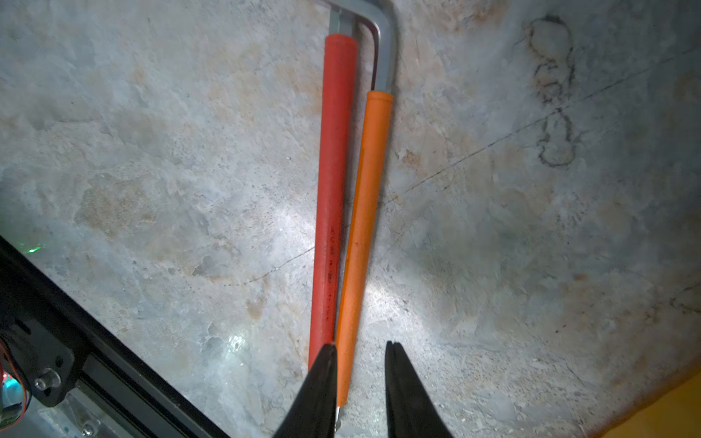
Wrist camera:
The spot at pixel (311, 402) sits 6.6 centimeters from the camera.
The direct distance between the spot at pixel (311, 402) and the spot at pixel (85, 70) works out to 19.8 centimeters.
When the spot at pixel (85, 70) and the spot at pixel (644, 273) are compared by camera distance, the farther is the spot at pixel (85, 70).
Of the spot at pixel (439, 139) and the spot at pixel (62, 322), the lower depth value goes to the spot at pixel (439, 139).
